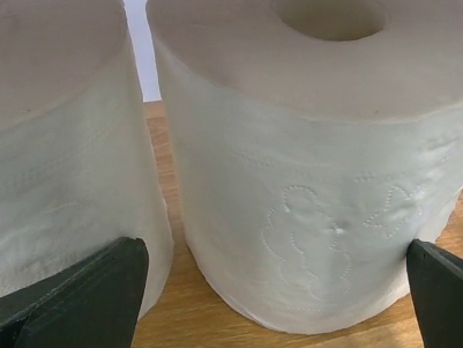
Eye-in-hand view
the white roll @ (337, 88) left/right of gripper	right
